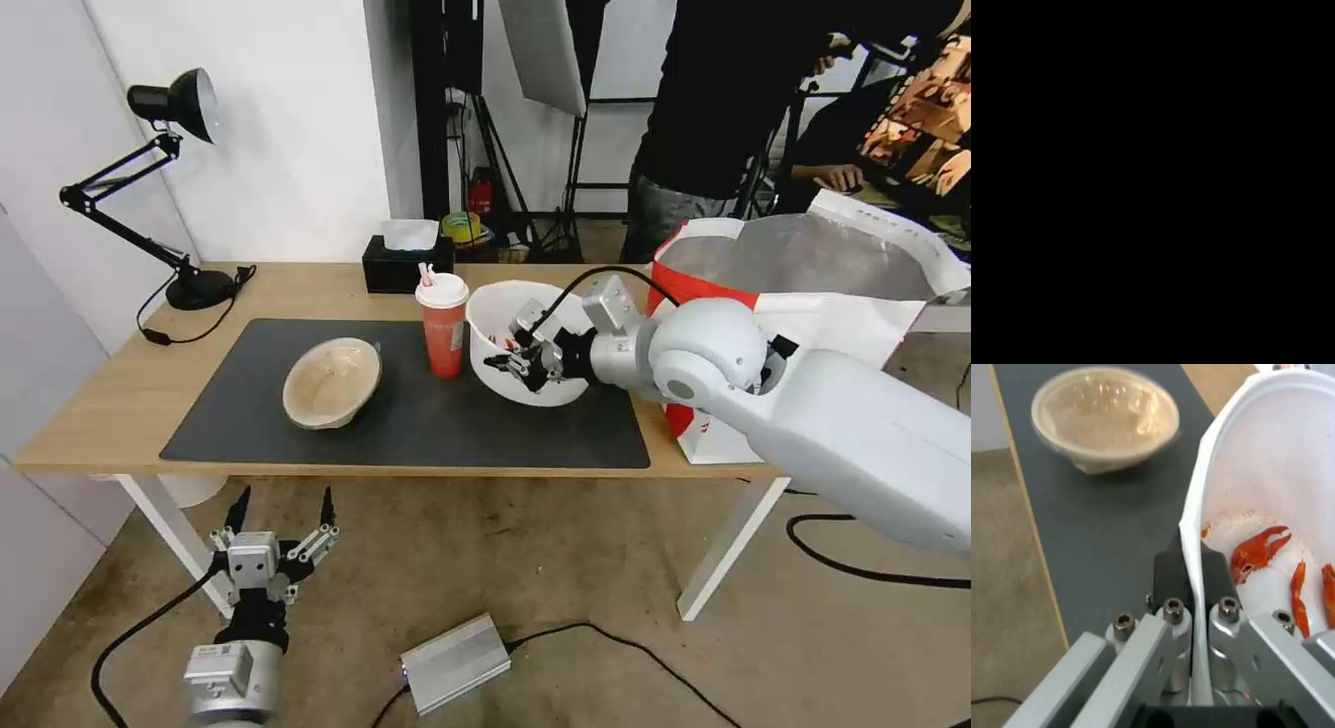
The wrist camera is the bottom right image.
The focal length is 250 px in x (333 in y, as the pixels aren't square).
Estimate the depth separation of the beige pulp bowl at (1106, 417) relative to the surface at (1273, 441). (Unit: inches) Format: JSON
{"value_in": 9.3}
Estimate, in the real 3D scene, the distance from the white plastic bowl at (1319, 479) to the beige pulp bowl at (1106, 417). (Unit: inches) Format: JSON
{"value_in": 13.0}
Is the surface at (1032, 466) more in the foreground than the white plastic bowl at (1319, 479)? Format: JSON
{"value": false}
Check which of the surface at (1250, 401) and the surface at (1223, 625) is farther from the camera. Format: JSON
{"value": "surface at (1250, 401)"}
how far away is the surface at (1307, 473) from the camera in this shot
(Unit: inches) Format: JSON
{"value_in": 7.4}
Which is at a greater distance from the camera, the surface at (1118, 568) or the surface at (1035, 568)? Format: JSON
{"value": "surface at (1035, 568)"}
